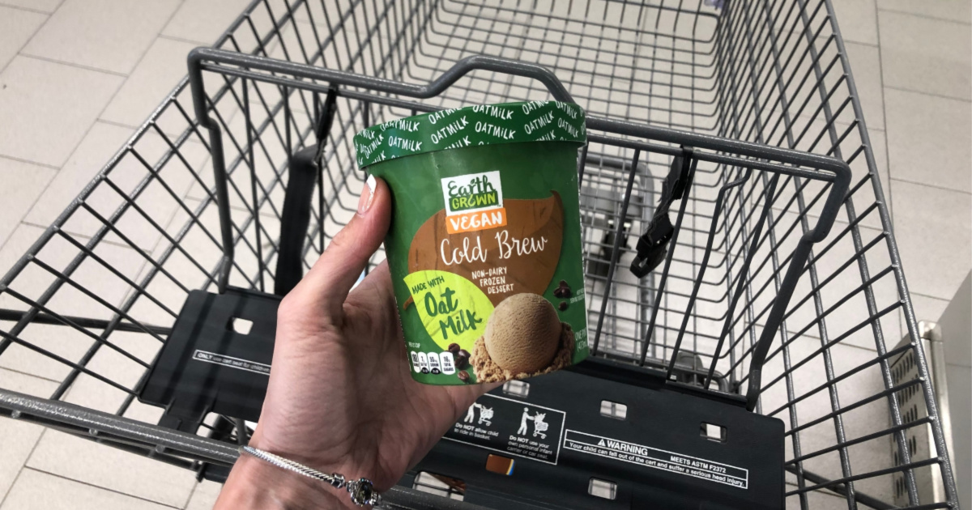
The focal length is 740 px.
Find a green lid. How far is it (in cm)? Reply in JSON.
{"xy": [471, 128], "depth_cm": 28.7}
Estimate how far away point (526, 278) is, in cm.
30.1
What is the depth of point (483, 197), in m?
0.295
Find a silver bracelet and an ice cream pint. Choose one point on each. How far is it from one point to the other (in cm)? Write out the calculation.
Silver bracelet: pixel (334, 479), depth ≈ 33.9 cm
Ice cream pint: pixel (484, 237), depth ≈ 29.6 cm
Difference in the image plane ≈ 13.0 cm
Depth difference = 33.9 - 29.6 = 4.3 cm
Distance = √(difference in the image plane² + depth difference²) = √(13.0² + 4.3²) = 13.7 cm
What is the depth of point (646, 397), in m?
0.443
